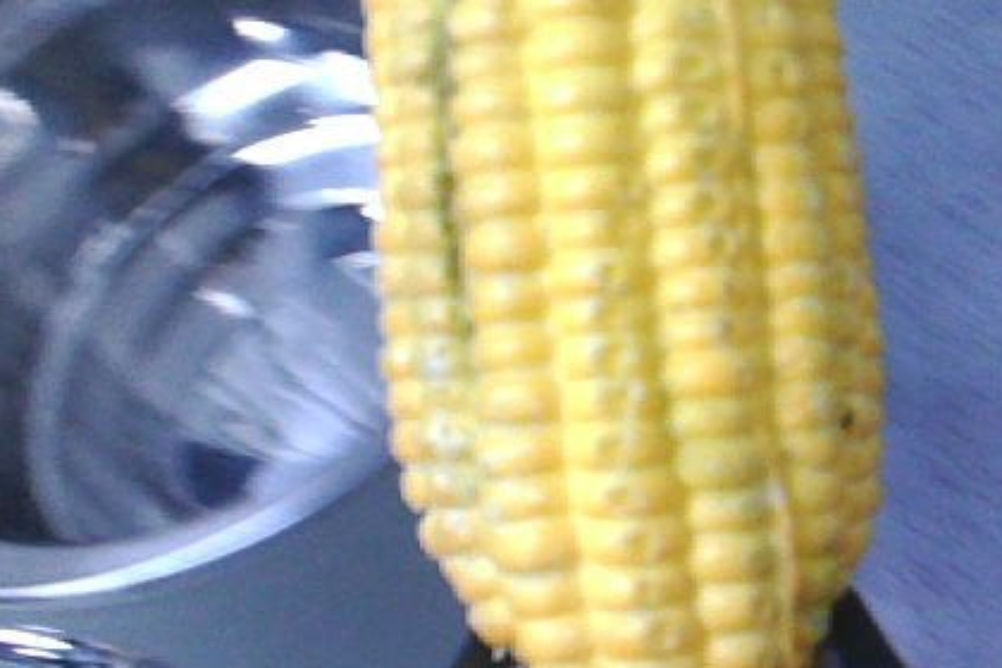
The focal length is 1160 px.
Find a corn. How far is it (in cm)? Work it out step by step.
Pixel: (635, 344)
Edge pixels: (389, 390), (879, 362)
Apparent span = √((879 − 389)² + (390 − 362)²) = 491 px
Actual span ≈ 3.9 cm
Depth = focal length × actual span ÷ apparent span = 1160 × 3.9 ÷ 491 = 9.2 cm
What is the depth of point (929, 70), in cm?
45.0
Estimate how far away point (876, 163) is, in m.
0.431
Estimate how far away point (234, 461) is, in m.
0.364
